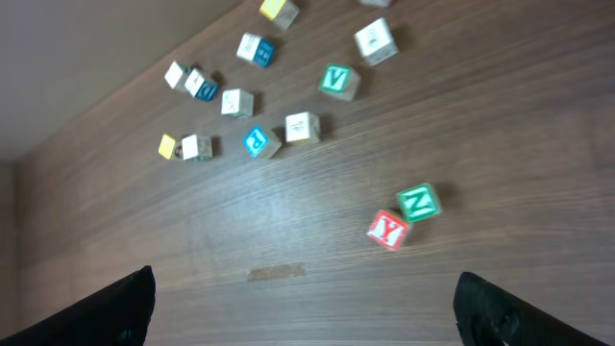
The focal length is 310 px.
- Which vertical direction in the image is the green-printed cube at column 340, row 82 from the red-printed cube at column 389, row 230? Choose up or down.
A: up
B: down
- A
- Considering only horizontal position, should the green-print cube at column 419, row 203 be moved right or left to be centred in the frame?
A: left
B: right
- A
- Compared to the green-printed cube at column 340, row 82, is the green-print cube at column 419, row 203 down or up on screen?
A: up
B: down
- B
